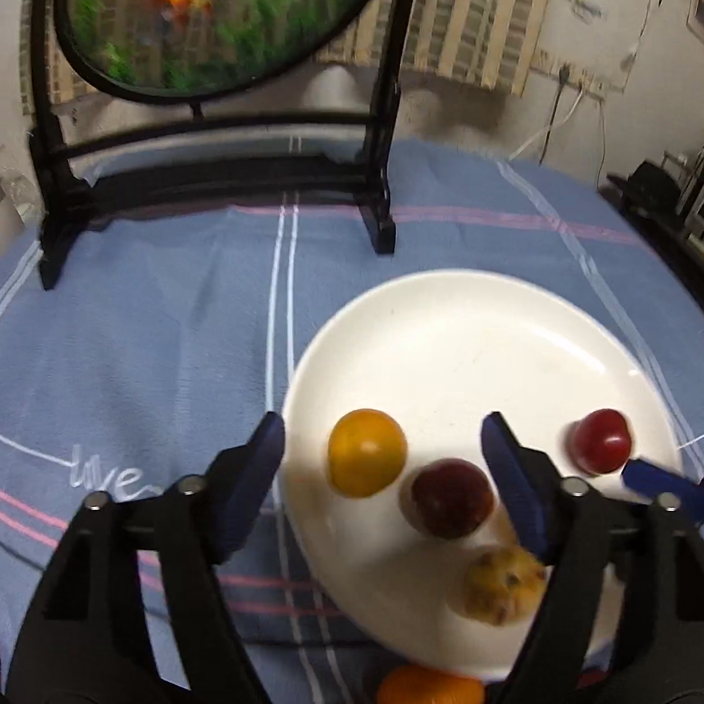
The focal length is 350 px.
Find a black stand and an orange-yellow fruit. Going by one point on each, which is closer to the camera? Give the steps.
Black stand: pixel (364, 175), depth: about 31.4 cm
Orange-yellow fruit: pixel (367, 445), depth: about 14.4 cm
Comparison: 14.4 < 31.4
Closer to the camera: orange-yellow fruit
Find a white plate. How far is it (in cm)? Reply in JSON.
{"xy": [440, 350], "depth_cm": 22.6}
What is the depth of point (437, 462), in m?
0.144
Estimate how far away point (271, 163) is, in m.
0.289
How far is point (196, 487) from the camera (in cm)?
7.0
